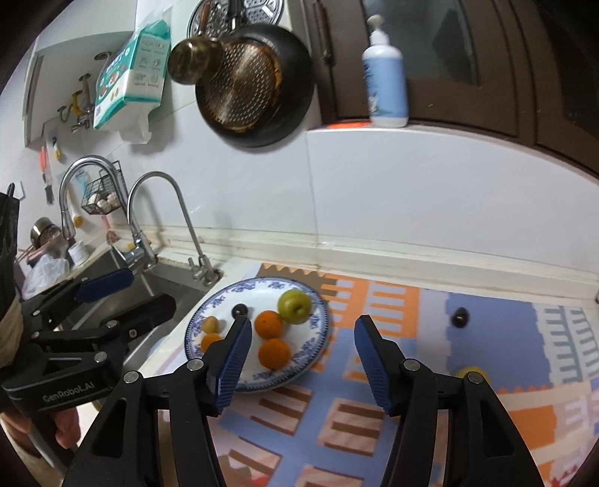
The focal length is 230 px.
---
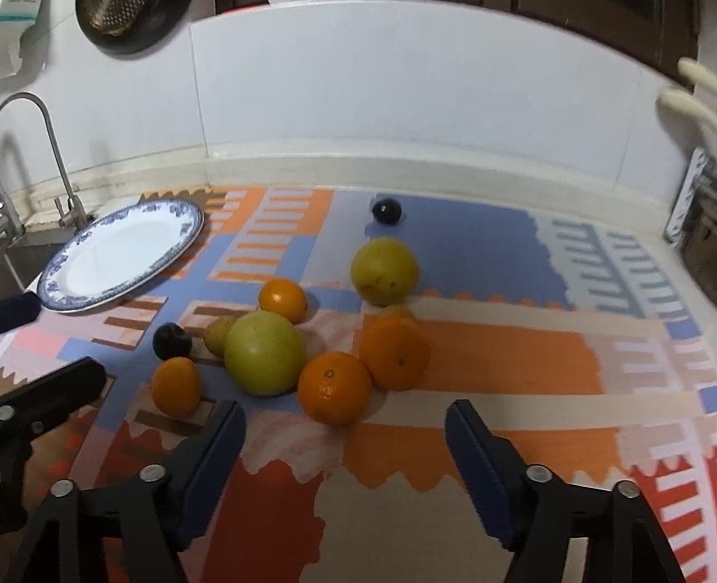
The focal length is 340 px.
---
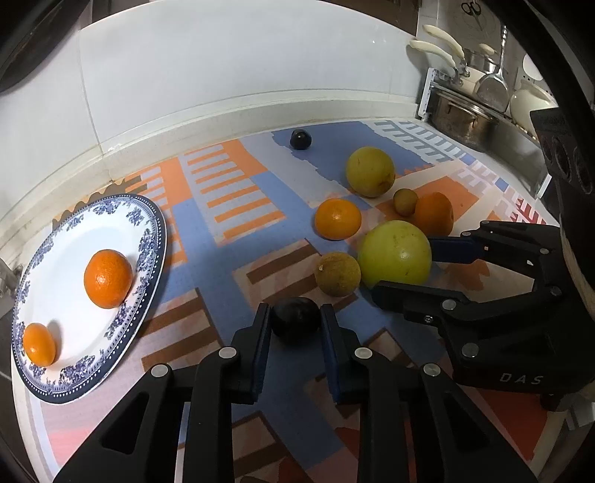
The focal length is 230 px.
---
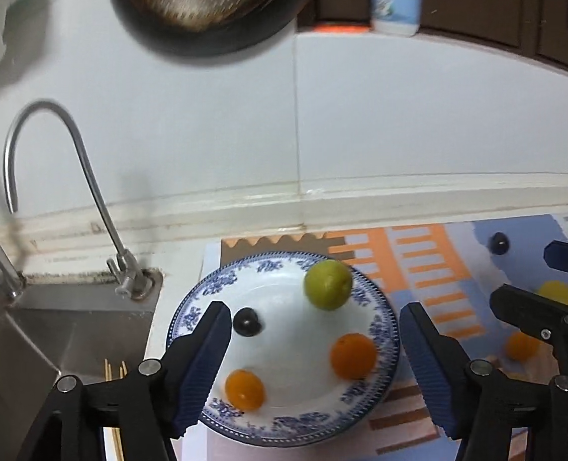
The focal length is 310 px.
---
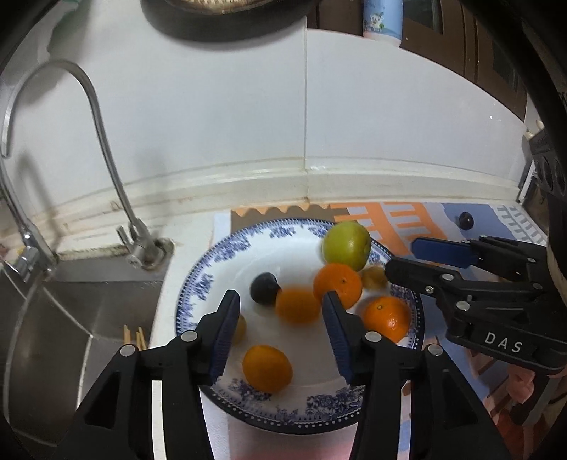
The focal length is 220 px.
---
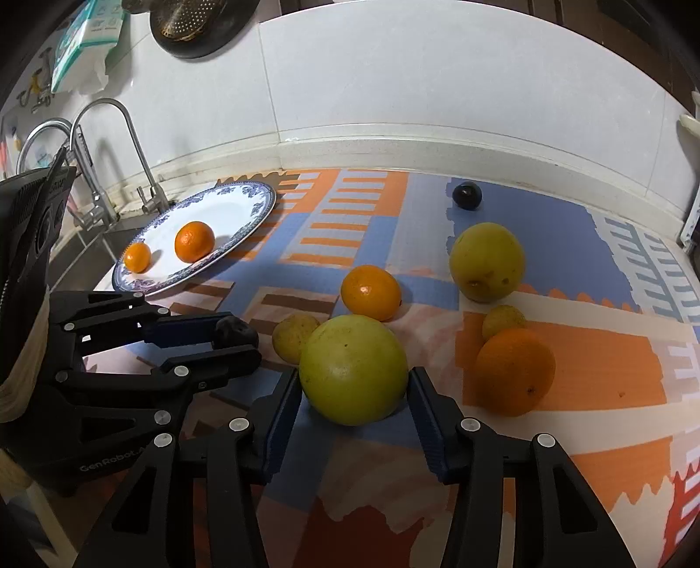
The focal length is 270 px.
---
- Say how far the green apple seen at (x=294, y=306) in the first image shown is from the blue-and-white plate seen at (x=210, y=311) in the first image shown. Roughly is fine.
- Approx. 15 centimeters
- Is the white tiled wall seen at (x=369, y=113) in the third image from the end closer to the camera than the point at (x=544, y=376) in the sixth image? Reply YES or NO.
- NO
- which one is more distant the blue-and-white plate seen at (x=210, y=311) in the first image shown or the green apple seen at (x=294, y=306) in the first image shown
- The blue-and-white plate
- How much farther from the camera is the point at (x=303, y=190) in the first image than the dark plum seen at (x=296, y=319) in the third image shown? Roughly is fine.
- 28 centimeters
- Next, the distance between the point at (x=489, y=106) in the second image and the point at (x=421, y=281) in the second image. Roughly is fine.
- Approx. 25 centimeters
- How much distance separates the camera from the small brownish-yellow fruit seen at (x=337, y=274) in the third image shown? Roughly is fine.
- Approx. 13 centimeters
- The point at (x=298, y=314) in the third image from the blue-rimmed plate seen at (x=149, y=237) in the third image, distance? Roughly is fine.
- Approx. 13 centimeters
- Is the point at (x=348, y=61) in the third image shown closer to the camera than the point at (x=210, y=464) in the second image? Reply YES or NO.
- NO
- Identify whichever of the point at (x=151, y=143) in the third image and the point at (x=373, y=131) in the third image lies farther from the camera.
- The point at (x=373, y=131) in the third image
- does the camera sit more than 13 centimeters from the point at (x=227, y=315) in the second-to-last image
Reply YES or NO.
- NO
